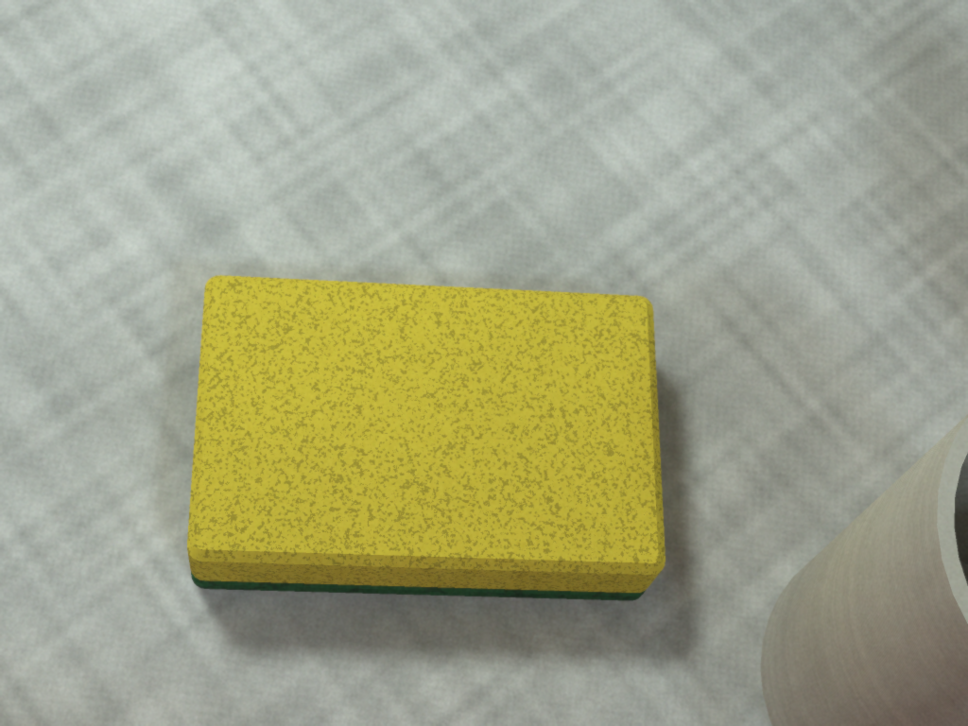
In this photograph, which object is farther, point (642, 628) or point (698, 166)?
point (698, 166)

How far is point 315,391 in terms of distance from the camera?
0.37 metres

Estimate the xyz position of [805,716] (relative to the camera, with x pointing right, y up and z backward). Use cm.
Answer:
(6.9, -7.5, -35.4)

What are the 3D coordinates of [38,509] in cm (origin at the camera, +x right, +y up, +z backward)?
(-10.1, -3.3, -37.4)

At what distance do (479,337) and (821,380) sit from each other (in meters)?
0.09

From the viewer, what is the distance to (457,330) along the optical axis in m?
0.38

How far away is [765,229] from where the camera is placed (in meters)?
0.42

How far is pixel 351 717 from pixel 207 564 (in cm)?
4.7

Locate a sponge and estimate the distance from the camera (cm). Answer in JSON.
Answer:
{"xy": [425, 441], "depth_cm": 36.5}

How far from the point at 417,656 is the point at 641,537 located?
2.26 inches

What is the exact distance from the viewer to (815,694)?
34.5 centimetres

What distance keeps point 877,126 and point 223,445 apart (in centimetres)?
19.9

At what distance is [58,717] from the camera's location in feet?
1.17

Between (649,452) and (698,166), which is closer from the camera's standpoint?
(649,452)

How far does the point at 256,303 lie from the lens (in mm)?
373

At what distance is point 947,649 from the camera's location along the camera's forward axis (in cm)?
28.4

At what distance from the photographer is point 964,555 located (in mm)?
388

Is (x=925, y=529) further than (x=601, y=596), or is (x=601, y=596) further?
(x=601, y=596)
